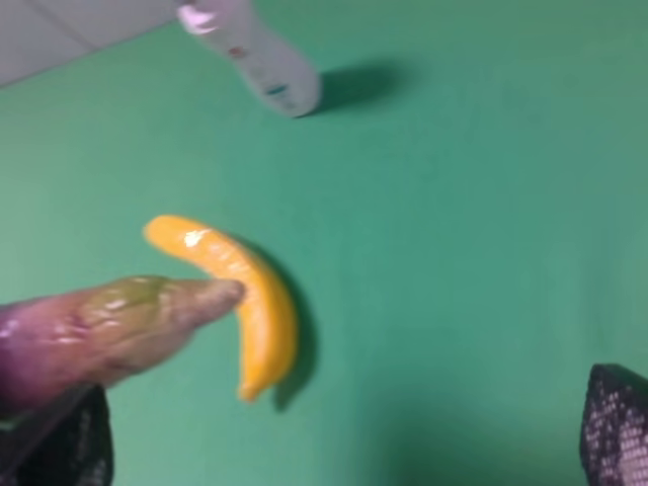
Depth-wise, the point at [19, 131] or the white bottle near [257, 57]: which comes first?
The closer one is the white bottle near [257, 57].
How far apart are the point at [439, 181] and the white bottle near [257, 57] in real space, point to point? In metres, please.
Around 0.159 m.
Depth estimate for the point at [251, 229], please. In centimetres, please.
Its depth is about 48.0 cm.
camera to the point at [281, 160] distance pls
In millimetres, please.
Maybe 494 mm.
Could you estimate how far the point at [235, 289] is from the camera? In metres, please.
It's 0.178 m away.
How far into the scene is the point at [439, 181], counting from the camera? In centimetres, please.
It's 42.0 cm away.
